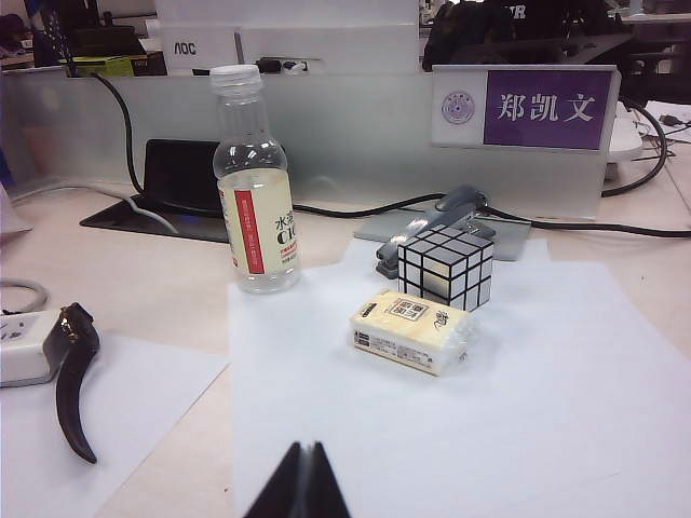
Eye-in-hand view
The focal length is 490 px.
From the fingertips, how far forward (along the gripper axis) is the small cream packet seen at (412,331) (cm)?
Looks like 21 centimeters.

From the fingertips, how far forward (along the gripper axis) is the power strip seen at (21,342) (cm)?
Looks like 21 centimeters.

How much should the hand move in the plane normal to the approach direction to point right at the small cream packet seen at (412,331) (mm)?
Move the gripper 49 millimeters to the right and 150 millimeters down.

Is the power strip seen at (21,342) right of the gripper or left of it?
Hmm, left.

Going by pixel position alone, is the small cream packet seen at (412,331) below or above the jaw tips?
In the image, the small cream packet seen at (412,331) is above the jaw tips.

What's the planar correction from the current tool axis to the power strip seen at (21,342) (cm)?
The alignment correction needed for the power strip seen at (21,342) in the gripper frame is 24 centimeters to the left and 16 centimeters down.

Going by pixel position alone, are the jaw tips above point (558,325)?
No.

